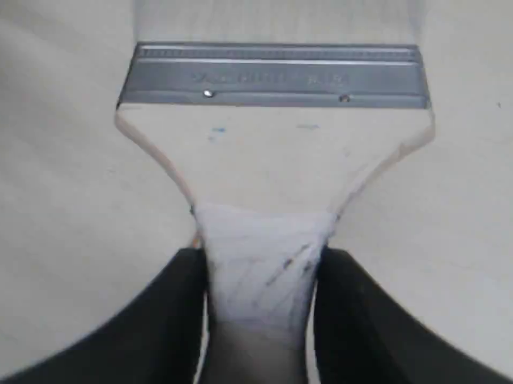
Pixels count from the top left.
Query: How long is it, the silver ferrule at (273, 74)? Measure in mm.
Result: 79
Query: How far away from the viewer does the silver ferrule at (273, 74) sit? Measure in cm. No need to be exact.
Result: 13
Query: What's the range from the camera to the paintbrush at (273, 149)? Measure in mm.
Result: 119
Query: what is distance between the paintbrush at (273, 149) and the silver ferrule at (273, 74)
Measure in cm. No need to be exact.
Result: 2
